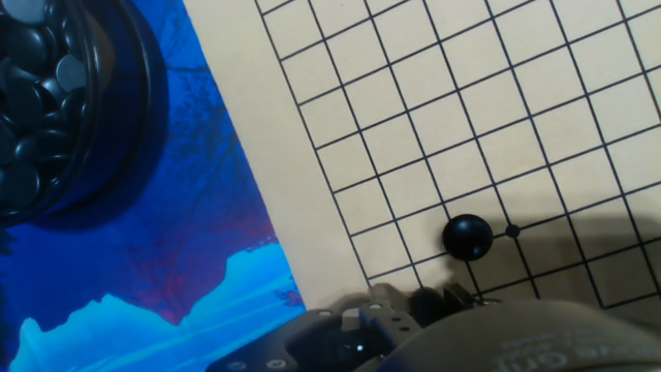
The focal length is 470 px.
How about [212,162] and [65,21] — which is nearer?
[65,21]

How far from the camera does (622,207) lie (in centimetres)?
20.1

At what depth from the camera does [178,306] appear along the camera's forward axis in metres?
0.251

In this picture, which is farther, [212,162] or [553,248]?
[212,162]

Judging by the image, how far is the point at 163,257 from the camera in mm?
249

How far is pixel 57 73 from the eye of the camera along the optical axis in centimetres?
21.1

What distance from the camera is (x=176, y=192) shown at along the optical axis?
0.797ft

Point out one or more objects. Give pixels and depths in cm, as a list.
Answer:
- black stone [467,237]: 21.3 cm

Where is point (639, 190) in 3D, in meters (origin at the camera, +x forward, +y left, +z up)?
(0.199, -0.128, -0.001)

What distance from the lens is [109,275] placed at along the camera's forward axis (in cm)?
25.7

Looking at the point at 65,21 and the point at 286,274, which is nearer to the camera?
the point at 65,21

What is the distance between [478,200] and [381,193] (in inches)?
1.74

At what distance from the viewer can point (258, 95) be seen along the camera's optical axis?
22.8 centimetres

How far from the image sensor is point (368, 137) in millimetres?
220

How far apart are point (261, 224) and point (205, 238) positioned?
32 mm

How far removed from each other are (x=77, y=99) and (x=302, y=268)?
12.6 centimetres

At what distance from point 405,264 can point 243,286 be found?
0.085 metres

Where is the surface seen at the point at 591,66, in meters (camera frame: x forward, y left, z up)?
(0.197, -0.107, 0.051)
